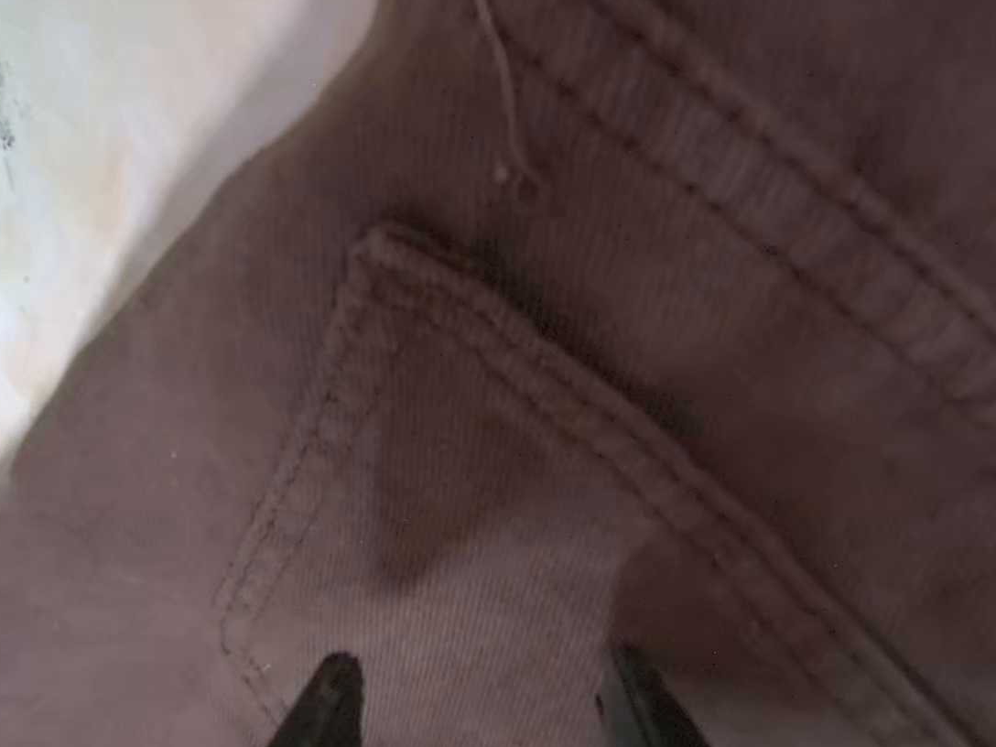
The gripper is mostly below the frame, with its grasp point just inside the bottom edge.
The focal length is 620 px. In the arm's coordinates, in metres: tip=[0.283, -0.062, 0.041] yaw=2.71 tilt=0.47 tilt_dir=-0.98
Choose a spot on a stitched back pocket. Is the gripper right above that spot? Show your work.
Stitched back pocket: pixel (484, 529)
Spot straight below the gripper: (527, 618)
Error right in the image ≈ -0.008 m
Error up in the image ≈ 0.016 m
Image right, in the arm's axes = (cos(yaw), sin(yaw)) = (cos(2.71), sin(2.71)) = (-0.908, 0.418)
Image up, in the arm's axes = (-sin(yaw), cos(yaw)) = (-0.418, -0.908)
Move = error right × image right + error up × image up = -0.008 × (-0.908, 0.418) + 0.016 × (-0.418, -0.908) = (0.001, -0.018) m
Target = tip + move = (0.283, -0.062) + (0.001, -0.018) = (0.284, -0.080) m
Distance to move = √(0.001² + (-0.018)²) = 0.018 m
Lined up (within 0.02 m)? 0.018 < 0.02, so yes
